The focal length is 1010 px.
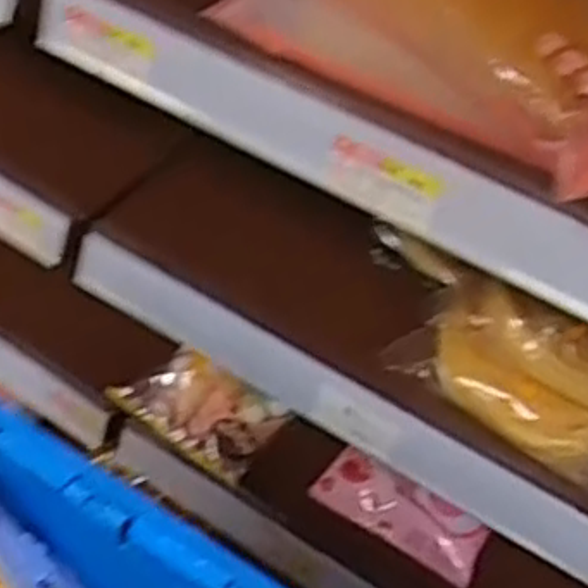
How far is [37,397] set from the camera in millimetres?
1058

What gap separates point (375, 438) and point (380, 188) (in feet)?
0.773

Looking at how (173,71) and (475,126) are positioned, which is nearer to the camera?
(475,126)

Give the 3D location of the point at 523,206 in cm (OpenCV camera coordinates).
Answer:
(11.2, -4.3, 49.2)

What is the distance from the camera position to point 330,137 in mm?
532

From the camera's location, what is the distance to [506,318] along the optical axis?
25.08 inches

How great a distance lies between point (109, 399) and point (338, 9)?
570mm

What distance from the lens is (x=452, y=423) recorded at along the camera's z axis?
0.673m

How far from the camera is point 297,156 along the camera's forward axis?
0.542 m

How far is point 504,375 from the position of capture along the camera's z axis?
654mm

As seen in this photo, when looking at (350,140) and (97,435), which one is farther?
(97,435)

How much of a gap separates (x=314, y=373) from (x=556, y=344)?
175 millimetres

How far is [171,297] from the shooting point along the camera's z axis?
2.511 feet

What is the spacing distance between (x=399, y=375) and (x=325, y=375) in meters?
0.062

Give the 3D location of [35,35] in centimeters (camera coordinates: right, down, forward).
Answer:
(-15.8, -15.8, 61.7)

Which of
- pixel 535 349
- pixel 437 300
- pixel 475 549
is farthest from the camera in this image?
pixel 475 549

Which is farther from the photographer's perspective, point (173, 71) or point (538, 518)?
point (538, 518)

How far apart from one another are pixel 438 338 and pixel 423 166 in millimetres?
192

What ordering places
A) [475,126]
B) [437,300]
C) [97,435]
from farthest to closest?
[97,435] → [437,300] → [475,126]

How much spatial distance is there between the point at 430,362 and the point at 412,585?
316 millimetres

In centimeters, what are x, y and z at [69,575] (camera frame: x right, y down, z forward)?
(-12.6, 15.8, 57.1)

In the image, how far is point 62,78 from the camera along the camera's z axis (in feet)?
2.145

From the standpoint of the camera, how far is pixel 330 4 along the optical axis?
20.34 inches
